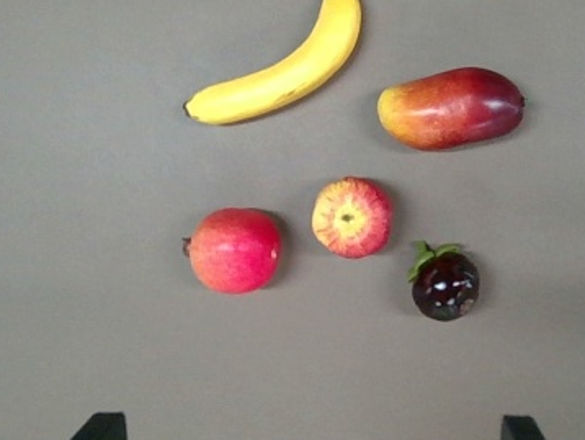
**Question:** Which of the apple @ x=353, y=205 or the banana sits with a smaller gap to the image's upper border?
**Answer:** the banana

**Question:** If you extend the line from the banana through the apple beyond the apple, does it keep heading left or right horizontally?
**Answer:** right

**Question:** Asked which side of the banana the apple is on, which answer would be a lie, left or right?
**Answer:** left

**Question:** Sweeping a ruler's edge top-to-bottom across the picture, which object does it meet first, the banana or the apple?
**Answer:** the banana

